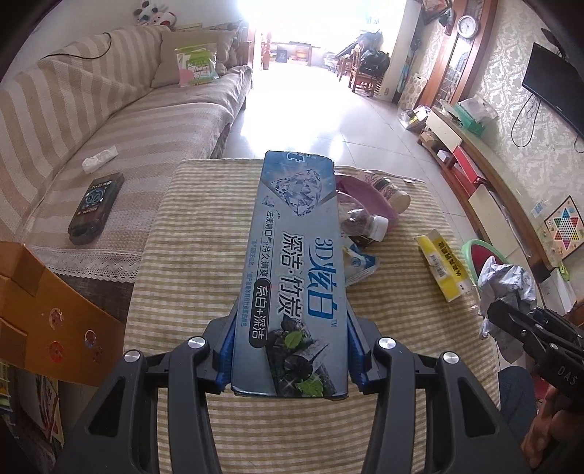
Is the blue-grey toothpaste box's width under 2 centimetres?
no
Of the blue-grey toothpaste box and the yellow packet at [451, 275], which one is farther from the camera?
the yellow packet
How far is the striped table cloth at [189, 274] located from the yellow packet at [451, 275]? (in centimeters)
36.6 centimetres
